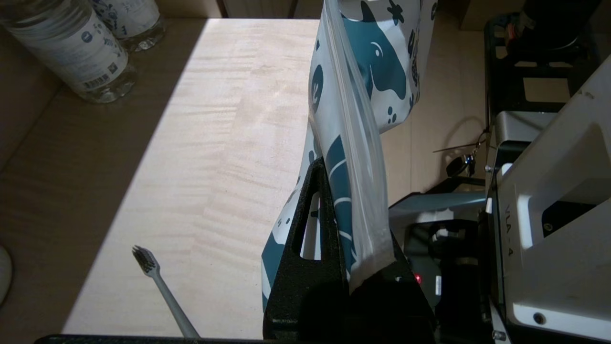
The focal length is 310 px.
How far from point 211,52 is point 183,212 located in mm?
202

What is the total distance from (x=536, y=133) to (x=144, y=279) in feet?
1.618

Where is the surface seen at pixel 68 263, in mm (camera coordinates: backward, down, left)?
(-258, 73, 202)

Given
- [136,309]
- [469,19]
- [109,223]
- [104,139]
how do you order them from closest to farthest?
[136,309] < [109,223] < [104,139] < [469,19]

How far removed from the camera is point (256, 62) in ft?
1.143

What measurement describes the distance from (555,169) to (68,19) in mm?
467

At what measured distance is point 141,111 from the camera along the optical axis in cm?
33.2

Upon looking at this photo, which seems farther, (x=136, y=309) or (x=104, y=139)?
(x=104, y=139)

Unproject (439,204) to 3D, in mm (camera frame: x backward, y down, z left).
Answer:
(-772, 69, -328)

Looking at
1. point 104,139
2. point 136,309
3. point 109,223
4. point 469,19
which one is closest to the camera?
point 136,309

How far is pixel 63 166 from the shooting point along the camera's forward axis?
30.7cm

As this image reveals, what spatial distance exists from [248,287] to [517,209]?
308 millimetres

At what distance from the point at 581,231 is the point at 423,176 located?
88.9 centimetres

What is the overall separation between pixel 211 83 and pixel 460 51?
1344 millimetres

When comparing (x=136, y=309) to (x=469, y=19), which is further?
(x=469, y=19)

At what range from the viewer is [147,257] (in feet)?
0.802

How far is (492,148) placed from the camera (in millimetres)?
444

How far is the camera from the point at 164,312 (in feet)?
0.761

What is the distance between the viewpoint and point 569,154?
26.8 centimetres

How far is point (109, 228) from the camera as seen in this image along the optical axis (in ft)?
0.885

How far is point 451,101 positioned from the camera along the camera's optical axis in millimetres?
1236

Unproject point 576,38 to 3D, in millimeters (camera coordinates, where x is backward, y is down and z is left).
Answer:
(-461, -206, -401)
